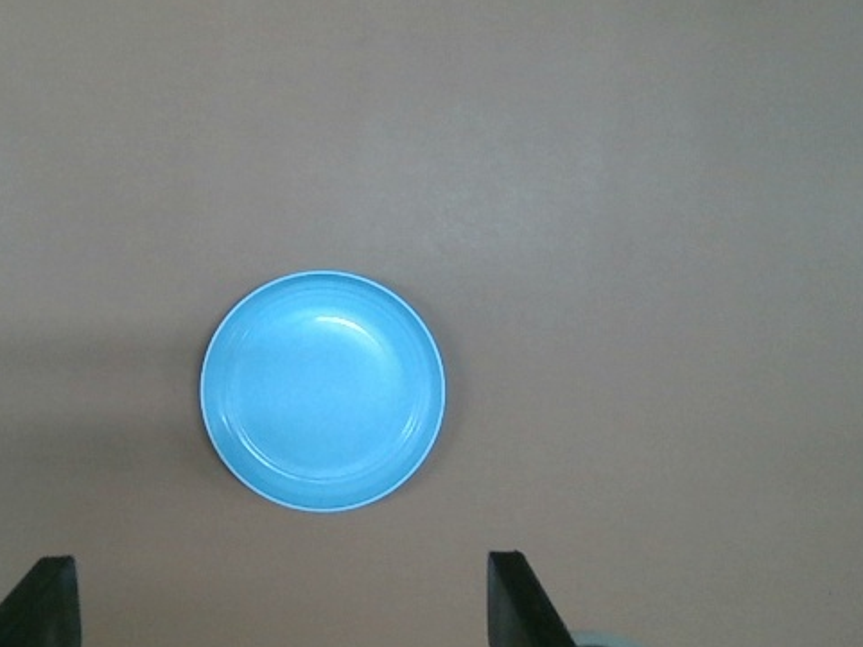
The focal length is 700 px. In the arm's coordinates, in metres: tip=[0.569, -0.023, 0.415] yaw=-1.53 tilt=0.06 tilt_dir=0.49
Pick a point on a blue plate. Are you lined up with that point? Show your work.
Blue plate: pixel (323, 384)
Spot straight below the gripper: (327, 353)
Gap right in the picture ~ -0.003 m
Gap up in the picture ~ -0.026 m
Picture right, in the arm's axes = (cos(yaw), sin(yaw)) = (cos(-1.53), sin(-1.53)) = (0.041, -0.999)
Picture up, in the arm's axes = (-sin(yaw), cos(yaw)) = (0.999, 0.041)
Move = gap right * picture right + gap up * picture up = -0.003 * (0.041, -0.999) + (-0.026) * (0.999, 0.041) = (-0.026, 0.002) m
New position = tip + move = (0.569, -0.023) + (-0.026, 0.002) = (0.543, -0.021) m
Distance to move = sqrt((-0.026)**2 + 0.002**2) = 0.026 m
Lined up (within 0.02 m)? 0.026 >= 0.02, so no
